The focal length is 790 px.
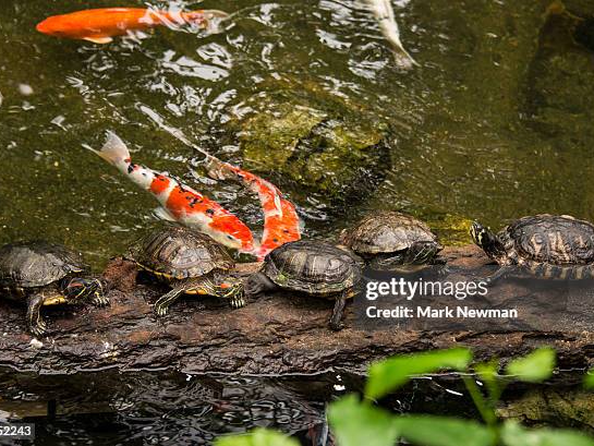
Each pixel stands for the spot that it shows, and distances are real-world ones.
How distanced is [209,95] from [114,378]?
408 cm

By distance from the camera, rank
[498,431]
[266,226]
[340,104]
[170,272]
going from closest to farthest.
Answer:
[498,431] → [170,272] → [266,226] → [340,104]

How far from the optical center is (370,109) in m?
8.49

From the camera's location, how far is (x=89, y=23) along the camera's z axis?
8.54 m

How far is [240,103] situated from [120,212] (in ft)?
6.41

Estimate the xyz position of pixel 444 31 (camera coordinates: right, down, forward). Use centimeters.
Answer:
(181, -237, 972)

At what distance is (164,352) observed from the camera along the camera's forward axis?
5.16 m

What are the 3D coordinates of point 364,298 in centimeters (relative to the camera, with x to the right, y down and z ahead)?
(46, 52, 540)

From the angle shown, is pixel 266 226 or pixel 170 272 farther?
pixel 266 226

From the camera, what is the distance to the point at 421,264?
552 centimetres

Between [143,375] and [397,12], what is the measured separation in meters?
6.40

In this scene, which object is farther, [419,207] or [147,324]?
[419,207]

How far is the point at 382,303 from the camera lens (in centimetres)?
542

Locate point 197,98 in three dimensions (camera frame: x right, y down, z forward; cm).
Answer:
(-106, -132, 838)

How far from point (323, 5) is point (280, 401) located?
20.1ft

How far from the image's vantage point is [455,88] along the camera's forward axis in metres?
8.91

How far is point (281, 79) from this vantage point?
344 inches

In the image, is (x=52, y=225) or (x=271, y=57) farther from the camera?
(x=271, y=57)

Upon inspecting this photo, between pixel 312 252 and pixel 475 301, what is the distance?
1.20 m

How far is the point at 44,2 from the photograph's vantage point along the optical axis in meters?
9.38

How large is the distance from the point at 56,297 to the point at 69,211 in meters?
2.22

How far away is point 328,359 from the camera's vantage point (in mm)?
5267

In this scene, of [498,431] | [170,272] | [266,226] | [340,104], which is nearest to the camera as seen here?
[498,431]
